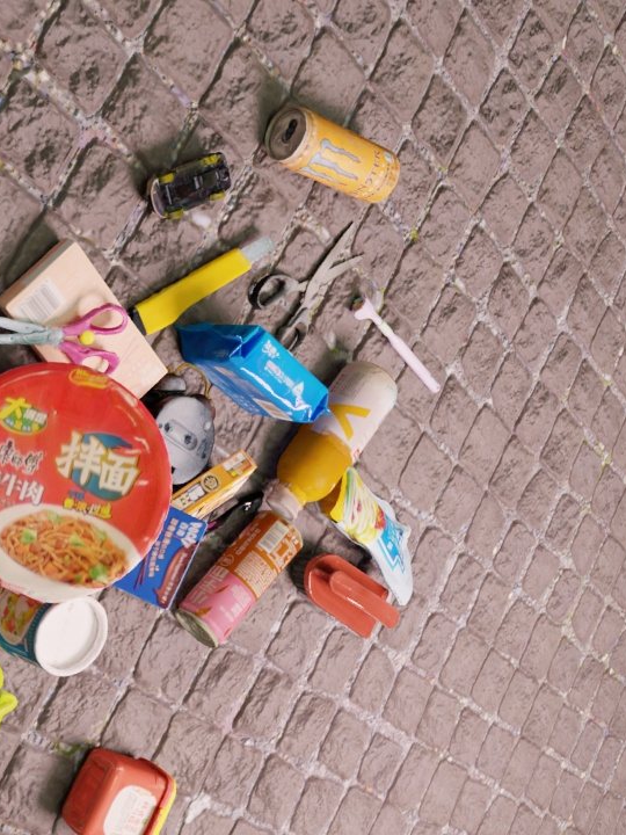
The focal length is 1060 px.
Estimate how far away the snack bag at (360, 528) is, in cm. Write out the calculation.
Edges: (328, 493), (412, 595)
True size ~ 14.8 cm
Apparent size = sqrt((412 - 328)**2 + (595 - 493)**2) = 132 px
Distance = focal length * true size / apparent size = 1060 * 14.8 / 132 = 118.8 cm
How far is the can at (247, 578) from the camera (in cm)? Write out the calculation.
Edges: (288, 521), (192, 635)
True size ~ 15.3 cm
Apparent size = sqrt((288 - 192)**2 + (635 - 521)**2) = 149 px
Distance = focal length * true size / apparent size = 1060 * 15.3 / 149 = 108.8 cm
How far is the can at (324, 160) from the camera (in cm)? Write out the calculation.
Edges: (269, 124), (394, 187)
True size ~ 14.1 cm
Apparent size = sqrt((394 - 269)**2 + (187 - 124)**2) = 140 px
Distance = focal length * true size / apparent size = 1060 * 14.1 / 140 = 106.8 cm
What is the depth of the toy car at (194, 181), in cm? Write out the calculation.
Edges: (149, 206), (228, 168)
True size ~ 8.0 cm
Apparent size = sqrt((228 - 149)**2 + (206 - 168)**2) = 88 px
Distance = focal length * true size / apparent size = 1060 * 8.0 / 88 = 96.4 cm
